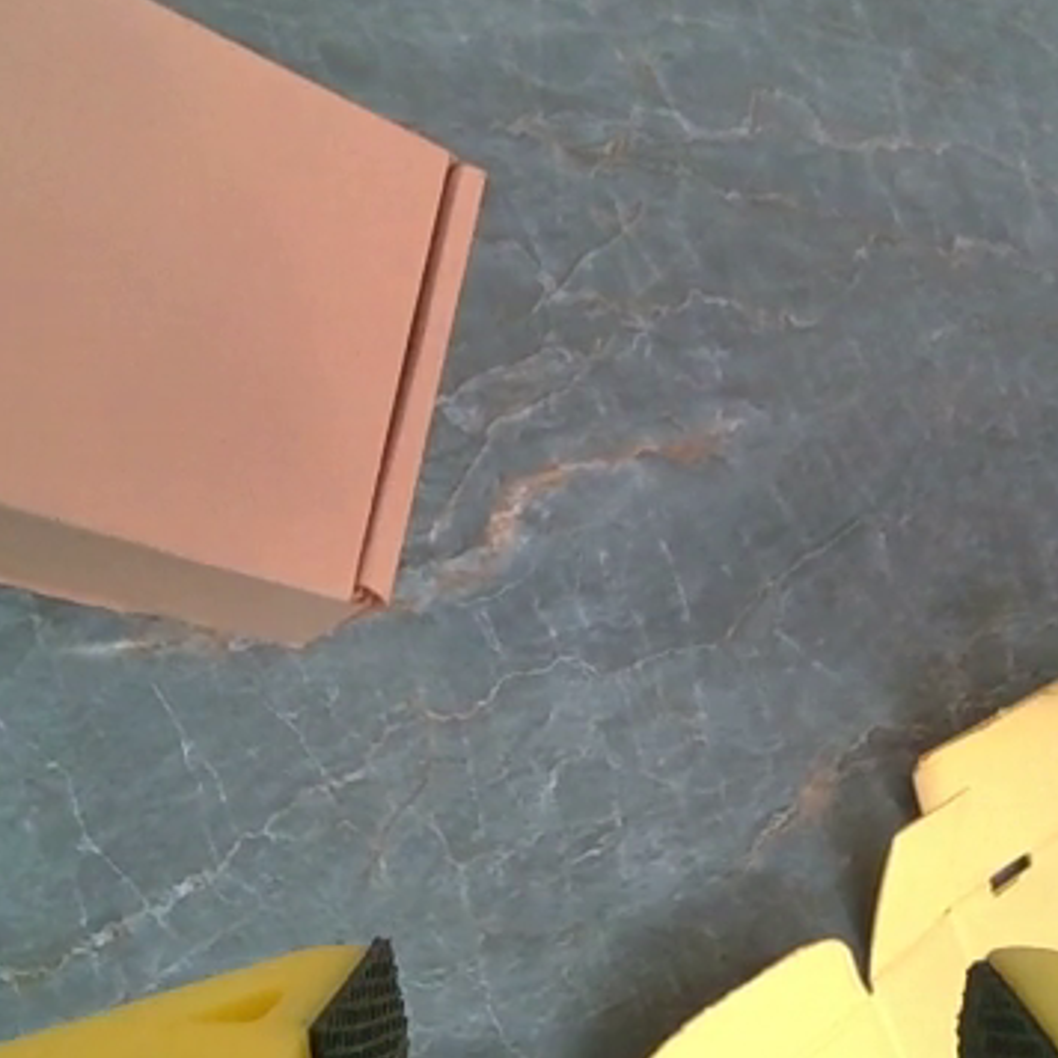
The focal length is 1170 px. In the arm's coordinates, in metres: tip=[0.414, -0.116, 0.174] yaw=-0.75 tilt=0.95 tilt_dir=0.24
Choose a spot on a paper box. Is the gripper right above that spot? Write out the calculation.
Paper box: at (96, 295)
Spot straight below the gripper: (170, 960)
Error right in the image ≈ -0.034 m
Error up in the image ≈ 0.110 m
Image right, in the arm's axes = (cos(yaw), sin(yaw)) = (cos(-0.75), sin(-0.75)) = (0.732, -0.682)
Image up, in the arm's axes = (-sin(yaw), cos(yaw)) = (0.682, 0.732)
Move = error right × image right + error up × image up = -0.034 × (0.732, -0.682) + 0.110 × (0.682, 0.732) = (0.050, 0.104) m
New position = tip + move = (0.414, -0.116) + (0.050, 0.104) = (0.464, -0.012) m
Distance to move = √(0.050² + 0.104²) = 0.115 m
Lined up (within 0.02 m)? 0.115 ≥ 0.02, so no
